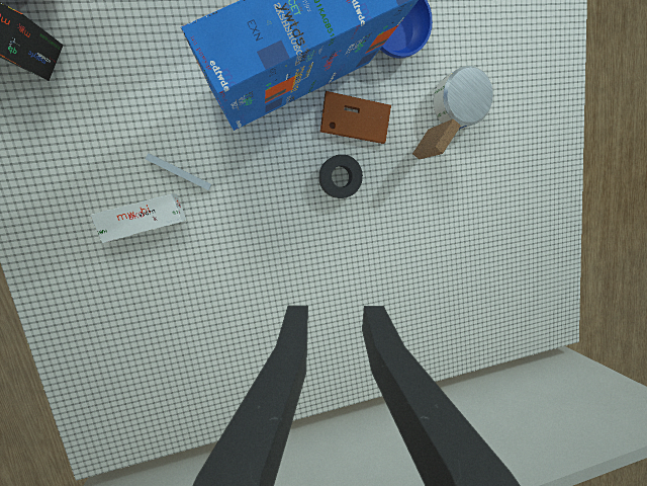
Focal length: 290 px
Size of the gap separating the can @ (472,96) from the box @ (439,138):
0.019 m
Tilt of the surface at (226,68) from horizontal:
0°
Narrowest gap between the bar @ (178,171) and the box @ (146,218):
0.025 m
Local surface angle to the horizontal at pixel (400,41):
0°
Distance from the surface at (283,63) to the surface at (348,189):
0.202 m
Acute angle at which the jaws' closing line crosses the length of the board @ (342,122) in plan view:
7°
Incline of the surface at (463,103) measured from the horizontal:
0°
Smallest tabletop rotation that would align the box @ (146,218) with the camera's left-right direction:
15°
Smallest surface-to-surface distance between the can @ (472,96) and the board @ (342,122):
0.073 m
